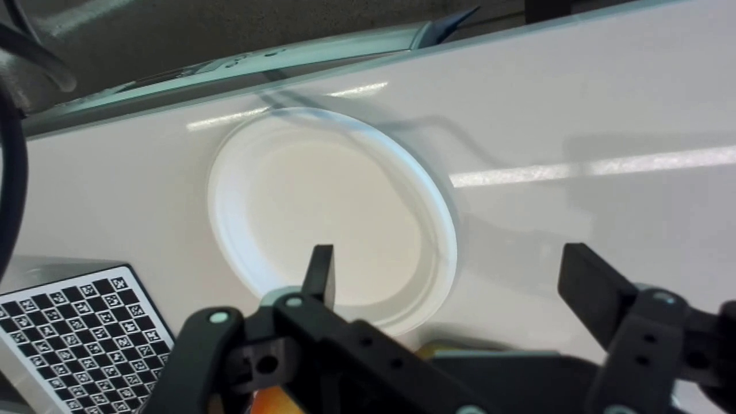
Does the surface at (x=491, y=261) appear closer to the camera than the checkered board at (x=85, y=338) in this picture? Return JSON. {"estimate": true}
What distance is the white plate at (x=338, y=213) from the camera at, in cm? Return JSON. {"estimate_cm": 35.4}
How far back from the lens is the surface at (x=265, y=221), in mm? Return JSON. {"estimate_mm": 384}
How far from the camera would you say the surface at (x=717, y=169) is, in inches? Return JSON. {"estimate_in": 10.0}
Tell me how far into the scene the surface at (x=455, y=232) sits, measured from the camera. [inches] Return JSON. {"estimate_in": 13.0}
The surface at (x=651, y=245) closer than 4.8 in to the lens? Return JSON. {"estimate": false}
